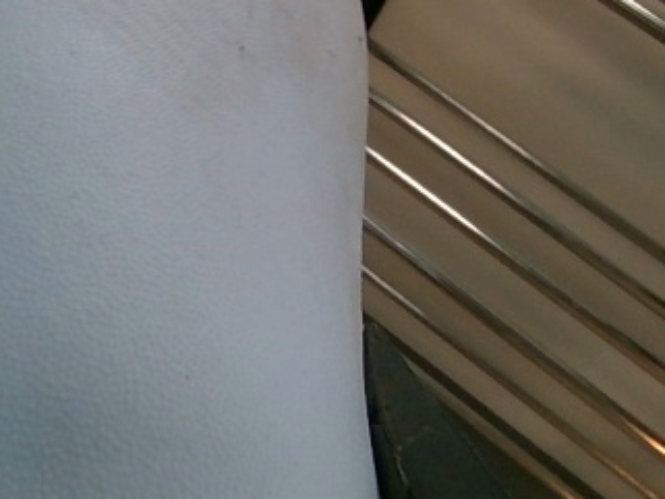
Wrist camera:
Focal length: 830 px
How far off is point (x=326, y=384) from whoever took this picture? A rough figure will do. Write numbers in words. Eight centimetres.
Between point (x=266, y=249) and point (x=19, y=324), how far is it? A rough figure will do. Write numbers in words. Two centimetres.
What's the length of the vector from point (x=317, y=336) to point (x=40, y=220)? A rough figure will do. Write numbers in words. Three centimetres.
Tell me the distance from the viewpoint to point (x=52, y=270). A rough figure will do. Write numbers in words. Six centimetres.
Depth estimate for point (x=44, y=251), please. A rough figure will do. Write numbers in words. Six centimetres.
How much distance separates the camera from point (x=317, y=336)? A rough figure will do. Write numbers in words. Eight centimetres.
